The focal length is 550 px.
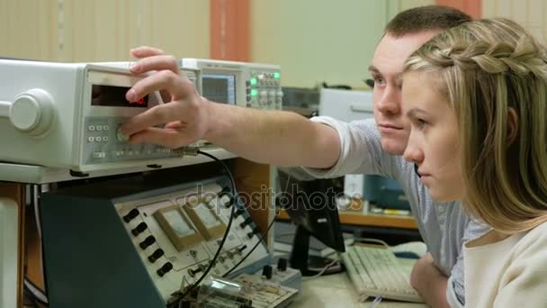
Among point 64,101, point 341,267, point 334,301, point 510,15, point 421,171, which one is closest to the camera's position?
point 64,101

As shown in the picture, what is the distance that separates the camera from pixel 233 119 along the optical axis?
1043 mm

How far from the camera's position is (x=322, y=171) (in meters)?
1.28

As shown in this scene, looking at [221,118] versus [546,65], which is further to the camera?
[221,118]

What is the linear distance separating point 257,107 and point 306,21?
5.01 feet

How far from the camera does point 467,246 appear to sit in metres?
0.86

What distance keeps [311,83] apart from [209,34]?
0.55 meters

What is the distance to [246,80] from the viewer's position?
1.23 meters

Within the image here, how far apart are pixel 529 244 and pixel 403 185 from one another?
2.01 ft

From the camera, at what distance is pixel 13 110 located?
674 millimetres

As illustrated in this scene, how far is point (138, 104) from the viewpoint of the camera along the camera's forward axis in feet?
2.62

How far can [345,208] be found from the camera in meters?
2.00

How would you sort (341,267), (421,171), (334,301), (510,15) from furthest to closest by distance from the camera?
(510,15) > (341,267) > (334,301) > (421,171)

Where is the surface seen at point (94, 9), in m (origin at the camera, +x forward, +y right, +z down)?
(2.38, -0.77, -0.62)

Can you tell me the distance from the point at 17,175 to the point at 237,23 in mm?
2048

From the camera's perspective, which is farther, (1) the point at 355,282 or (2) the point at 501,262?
(1) the point at 355,282

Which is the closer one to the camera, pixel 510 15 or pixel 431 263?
pixel 431 263

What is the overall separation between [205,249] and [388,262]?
0.60 metres

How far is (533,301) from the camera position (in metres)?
0.66

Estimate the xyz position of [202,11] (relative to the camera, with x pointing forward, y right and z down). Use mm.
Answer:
(2531, -324, -654)

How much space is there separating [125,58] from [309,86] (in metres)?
0.88

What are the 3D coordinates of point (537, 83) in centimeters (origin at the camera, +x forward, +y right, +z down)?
(71, 34, -9)

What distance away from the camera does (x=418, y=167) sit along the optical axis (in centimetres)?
82
